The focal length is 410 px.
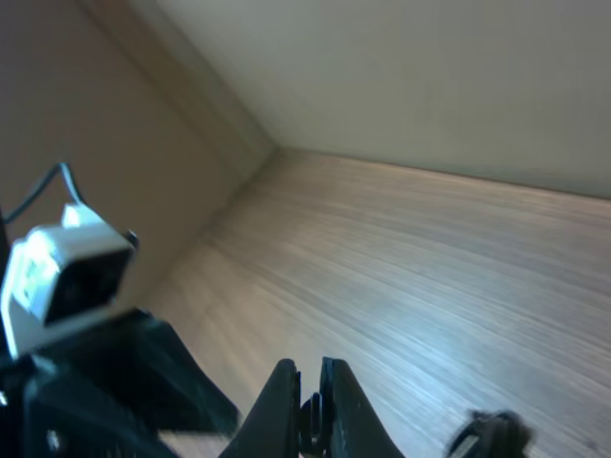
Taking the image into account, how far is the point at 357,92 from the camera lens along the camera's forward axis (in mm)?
559

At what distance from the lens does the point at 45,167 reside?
30.75 inches

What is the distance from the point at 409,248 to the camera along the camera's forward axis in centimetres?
50.6

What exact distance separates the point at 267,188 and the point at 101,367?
0.662 metres

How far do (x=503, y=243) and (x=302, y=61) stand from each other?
0.375m

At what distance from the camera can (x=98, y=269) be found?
0.202 m

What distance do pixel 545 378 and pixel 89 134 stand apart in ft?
2.726

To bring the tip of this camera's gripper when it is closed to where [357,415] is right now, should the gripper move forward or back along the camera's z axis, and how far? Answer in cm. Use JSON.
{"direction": "back", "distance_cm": 2.9}

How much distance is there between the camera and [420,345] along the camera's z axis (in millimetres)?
411

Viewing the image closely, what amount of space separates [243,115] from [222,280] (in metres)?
0.392

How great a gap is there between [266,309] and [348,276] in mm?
139

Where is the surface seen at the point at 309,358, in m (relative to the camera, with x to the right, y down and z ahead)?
(0.006, 0.154, 0.492)

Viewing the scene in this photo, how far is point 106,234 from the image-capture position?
20.9 cm

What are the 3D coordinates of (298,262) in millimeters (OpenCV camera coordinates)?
(-10, 51, 630)

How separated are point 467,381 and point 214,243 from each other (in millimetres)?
603

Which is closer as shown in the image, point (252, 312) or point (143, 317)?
point (143, 317)

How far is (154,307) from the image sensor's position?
2.753ft

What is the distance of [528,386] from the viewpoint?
327 millimetres

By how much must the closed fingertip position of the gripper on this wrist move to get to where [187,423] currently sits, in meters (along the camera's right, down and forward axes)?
(-0.065, 0.069, 0.126)

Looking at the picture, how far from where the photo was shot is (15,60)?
0.728 meters

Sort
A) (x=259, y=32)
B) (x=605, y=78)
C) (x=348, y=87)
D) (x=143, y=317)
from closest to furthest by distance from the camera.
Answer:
1. (x=143, y=317)
2. (x=605, y=78)
3. (x=348, y=87)
4. (x=259, y=32)

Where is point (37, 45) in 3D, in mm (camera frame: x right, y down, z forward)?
(-474, -326, 735)

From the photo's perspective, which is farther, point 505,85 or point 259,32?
point 259,32

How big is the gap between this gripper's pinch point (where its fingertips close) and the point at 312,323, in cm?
44.0

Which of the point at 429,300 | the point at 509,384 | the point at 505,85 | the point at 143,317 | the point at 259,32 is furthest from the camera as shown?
the point at 259,32

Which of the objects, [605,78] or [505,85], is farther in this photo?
[505,85]

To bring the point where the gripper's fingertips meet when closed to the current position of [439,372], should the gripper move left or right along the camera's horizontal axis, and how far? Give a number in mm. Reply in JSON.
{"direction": "right", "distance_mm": 123}
